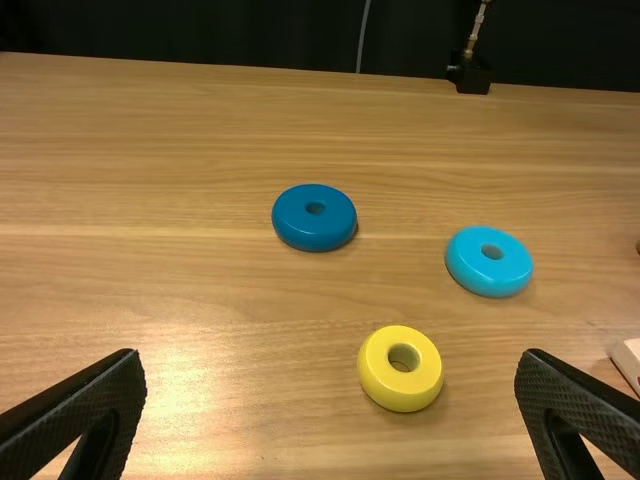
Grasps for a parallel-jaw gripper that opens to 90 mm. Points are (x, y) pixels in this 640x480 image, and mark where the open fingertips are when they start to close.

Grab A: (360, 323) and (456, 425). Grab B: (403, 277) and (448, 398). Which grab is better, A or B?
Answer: A

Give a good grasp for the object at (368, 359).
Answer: [[342, 346], [455, 404]]

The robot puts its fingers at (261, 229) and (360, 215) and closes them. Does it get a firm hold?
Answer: Yes

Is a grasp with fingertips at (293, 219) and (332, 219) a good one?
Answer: No

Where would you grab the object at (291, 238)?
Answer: [[258, 217], [368, 227]]

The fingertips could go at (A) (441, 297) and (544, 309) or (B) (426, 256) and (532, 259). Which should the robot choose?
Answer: B

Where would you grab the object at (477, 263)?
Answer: [[434, 242], [540, 294]]

